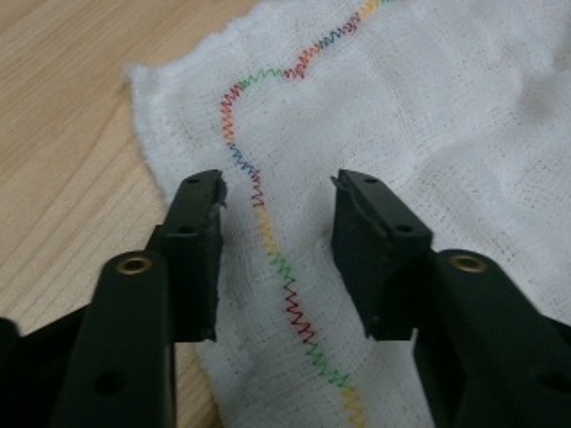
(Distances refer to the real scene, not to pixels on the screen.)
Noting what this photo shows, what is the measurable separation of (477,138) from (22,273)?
0.15 m

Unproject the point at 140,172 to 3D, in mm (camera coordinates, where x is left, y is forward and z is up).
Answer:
(46, 118, 13)

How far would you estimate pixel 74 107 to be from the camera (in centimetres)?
12.6

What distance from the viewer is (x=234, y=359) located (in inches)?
3.59

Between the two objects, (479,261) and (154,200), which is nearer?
(479,261)

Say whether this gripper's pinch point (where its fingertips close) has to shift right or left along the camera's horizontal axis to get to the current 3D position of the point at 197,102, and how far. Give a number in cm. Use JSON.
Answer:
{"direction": "left", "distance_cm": 3.0}

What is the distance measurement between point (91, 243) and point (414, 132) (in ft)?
0.35

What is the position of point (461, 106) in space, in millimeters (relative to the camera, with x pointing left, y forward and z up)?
(-60, 137, 37)

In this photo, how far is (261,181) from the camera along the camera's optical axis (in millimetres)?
106

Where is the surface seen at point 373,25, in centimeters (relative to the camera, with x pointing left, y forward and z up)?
(-3.3, 15.0, 7.2)

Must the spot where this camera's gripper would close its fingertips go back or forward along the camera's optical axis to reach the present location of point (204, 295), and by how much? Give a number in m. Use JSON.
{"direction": "back", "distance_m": 0.035}

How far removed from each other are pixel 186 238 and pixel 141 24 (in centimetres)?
10.9

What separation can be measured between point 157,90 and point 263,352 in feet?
0.30

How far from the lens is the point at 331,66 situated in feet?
0.46

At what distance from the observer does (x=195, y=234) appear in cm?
7.5

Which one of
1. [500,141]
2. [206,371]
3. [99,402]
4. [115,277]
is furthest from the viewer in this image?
[500,141]

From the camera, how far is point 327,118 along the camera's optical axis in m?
0.13

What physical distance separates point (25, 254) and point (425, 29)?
6.22 inches

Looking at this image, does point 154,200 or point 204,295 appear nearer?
point 204,295

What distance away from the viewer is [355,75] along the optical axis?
0.456 ft

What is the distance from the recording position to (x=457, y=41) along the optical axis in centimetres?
14.9

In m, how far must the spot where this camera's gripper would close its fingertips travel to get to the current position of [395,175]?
0.03

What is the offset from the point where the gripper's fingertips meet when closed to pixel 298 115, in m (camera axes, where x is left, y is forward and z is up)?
(-0.004, 0.019, 0.035)

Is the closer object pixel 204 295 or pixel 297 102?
pixel 204 295

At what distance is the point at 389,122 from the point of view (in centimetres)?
13.2

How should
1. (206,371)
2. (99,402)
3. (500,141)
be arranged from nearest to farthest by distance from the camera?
(99,402), (206,371), (500,141)

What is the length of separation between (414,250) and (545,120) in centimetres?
9.2
